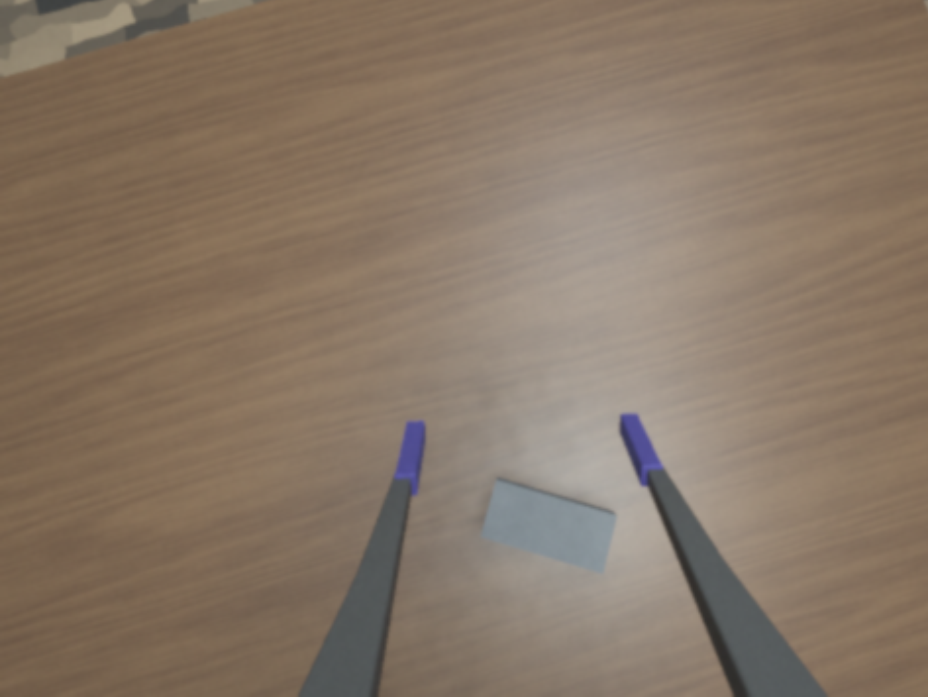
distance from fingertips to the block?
About 17.9 centimeters.
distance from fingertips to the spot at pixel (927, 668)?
About 32.9 centimeters.
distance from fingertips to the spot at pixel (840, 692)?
About 30.3 centimeters.
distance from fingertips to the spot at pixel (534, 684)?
About 24.0 centimeters.
